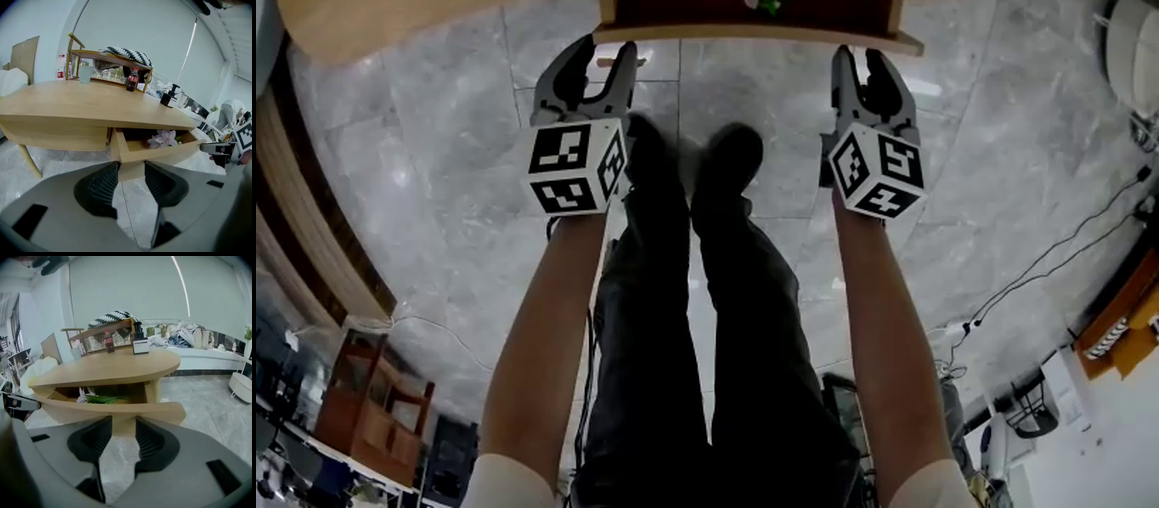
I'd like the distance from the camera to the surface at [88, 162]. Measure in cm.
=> 46.2
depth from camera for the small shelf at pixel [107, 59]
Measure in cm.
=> 50.7
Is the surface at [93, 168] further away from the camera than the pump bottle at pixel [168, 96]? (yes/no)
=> No.
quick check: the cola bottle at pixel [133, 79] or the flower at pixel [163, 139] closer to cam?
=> flower
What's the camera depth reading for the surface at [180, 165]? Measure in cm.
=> 58.0
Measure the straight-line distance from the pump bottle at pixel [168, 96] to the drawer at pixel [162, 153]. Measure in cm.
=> 38.1
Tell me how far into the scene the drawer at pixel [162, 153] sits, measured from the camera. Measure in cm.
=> 11.0
